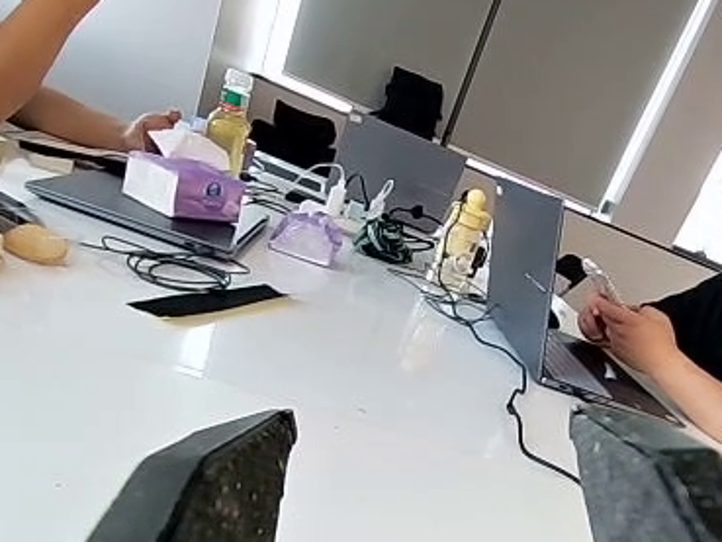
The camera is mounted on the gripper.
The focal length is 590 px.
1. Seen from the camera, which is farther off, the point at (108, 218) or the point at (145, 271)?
the point at (108, 218)
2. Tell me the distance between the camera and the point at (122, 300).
554 millimetres
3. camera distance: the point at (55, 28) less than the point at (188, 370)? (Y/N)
N
